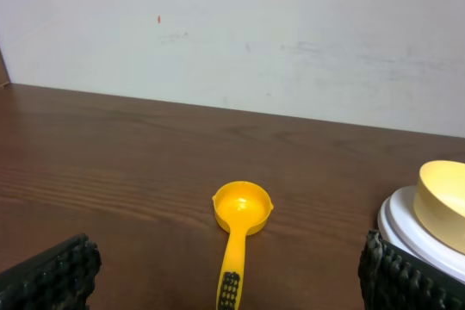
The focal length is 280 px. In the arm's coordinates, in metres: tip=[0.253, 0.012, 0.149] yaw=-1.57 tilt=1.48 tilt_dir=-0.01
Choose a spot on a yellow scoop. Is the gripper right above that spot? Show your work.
Yellow scoop: pixel (244, 207)
Spot straight below the gripper: below the picture
Offset right in the picture ≈ 0.028 m
Offset up in the picture ≈ 0.185 m
Picture right, in the arm's axes = (cos(yaw), sin(yaw)) = (cos(-1.57), sin(-1.57)) = (0.001, -1.000)
Picture up, in the arm's axes = (-sin(yaw), cos(yaw)) = (1.000, 0.001)
Move = offset right × picture right + offset up × picture up = 0.028 × (0.001, -1.000) + 0.185 × (1.000, 0.001) = (0.185, -0.028) m
Target = tip + move = (0.253, 0.012) + (0.185, -0.028) = (0.438, -0.016) m
Distance to move = √(0.185² + (-0.028)²) = 0.187 m
Lined up (within 0.02 m)? 0.187 ≥ 0.02, so no
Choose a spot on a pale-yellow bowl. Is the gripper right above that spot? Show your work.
Pale-yellow bowl: pixel (460, 195)
Spot straight below the gripper: below the picture
Offset right in the picture ≈ 0.280 m
Offset up in the picture ≈ 0.190 m
Picture right, in the arm's axes = (cos(yaw), sin(yaw)) = (cos(-1.57), sin(-1.57)) = (0.001, -1.000)
Picture up, in the arm's axes = (-sin(yaw), cos(yaw)) = (1.000, 0.001)
Move = offset right × picture right + offset up × picture up = 0.280 × (0.001, -1.000) + 0.190 × (1.000, 0.001) = (0.190, -0.280) m
Target = tip + move = (0.253, 0.012) + (0.190, -0.280) = (0.443, -0.268) m
Distance to move = √(0.190² + (-0.280)²) = 0.338 m
Lined up (within 0.02 m)? 0.338 ≥ 0.02, so no
